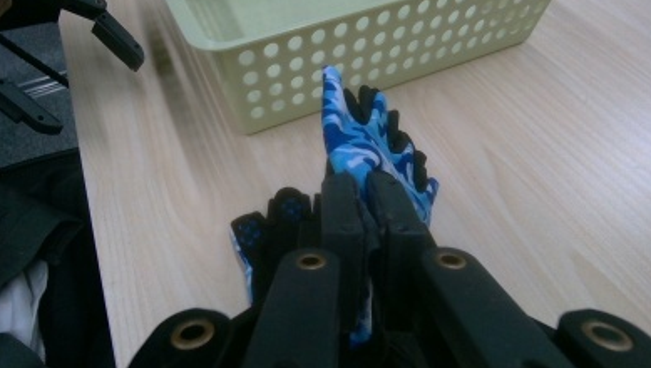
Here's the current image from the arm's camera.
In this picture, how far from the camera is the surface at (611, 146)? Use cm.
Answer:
Around 26.2 centimeters.
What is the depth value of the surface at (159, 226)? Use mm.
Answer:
Around 227 millimeters.
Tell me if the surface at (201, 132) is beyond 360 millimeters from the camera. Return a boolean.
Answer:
False
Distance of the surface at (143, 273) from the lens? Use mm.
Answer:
I'd say 210 millimeters.
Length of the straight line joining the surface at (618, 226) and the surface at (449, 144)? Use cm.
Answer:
About 11.4 centimeters apart.
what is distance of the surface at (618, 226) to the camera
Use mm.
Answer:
The depth is 227 millimeters.
